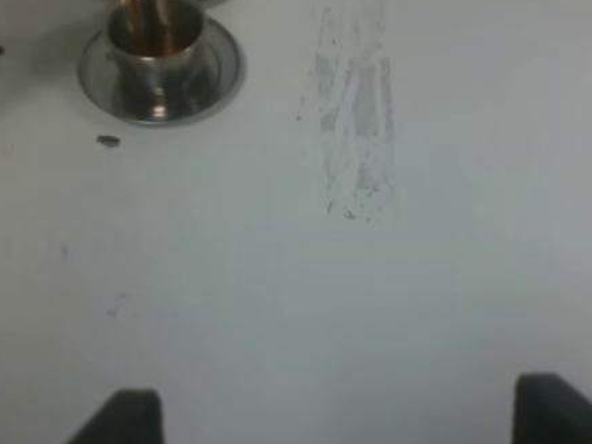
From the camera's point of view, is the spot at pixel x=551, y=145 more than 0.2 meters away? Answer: yep
